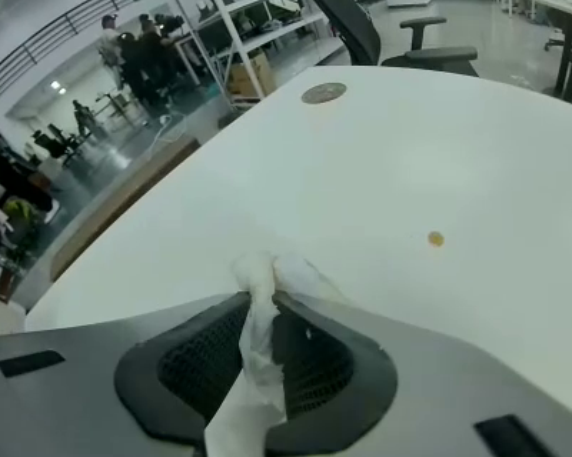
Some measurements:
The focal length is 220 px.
Operator: depth of the spot at x=153, y=107
(in millimeters) Number only.
Robot: 2540
Operator: Say which is more distant from the camera: the spot at x=291, y=184 or the spot at x=133, y=239.
Robot: spot at x=133, y=239
Operator: how far away is the spot at x=411, y=92 from the spot at x=291, y=184
(in millimeters) Number only.
Robot: 170
Operator: The spot at x=295, y=42 farther than the spot at x=226, y=56 by in millimeters? Number only.
Robot: 973
Operator: What distance separates the spot at x=153, y=107 from the spot at x=226, y=56 in millimeters? Number only.
Robot: 1658
Operator: The spot at x=403, y=119 to the spot at x=295, y=42, how far in millimeters? Number only.
Robot: 3743
Operator: What's the camera's distance to the spot at x=411, y=92 in millimeters? Number only.
Robot: 187
